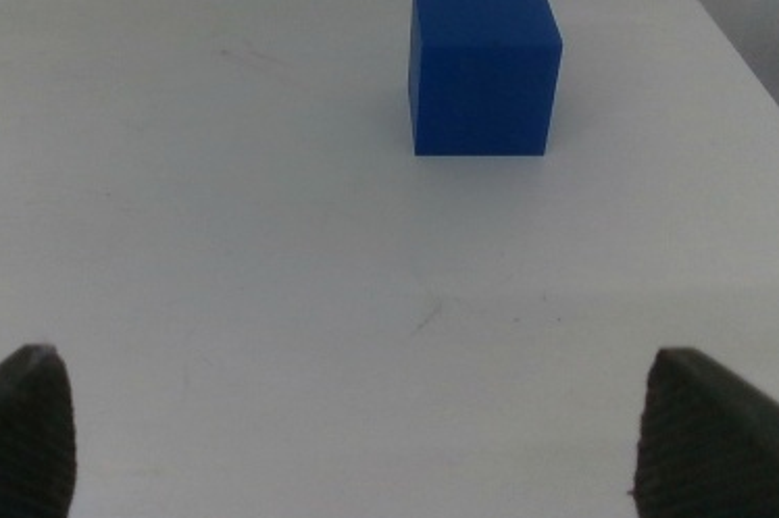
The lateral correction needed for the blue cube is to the right.
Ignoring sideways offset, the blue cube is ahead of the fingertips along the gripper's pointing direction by 9 inches.
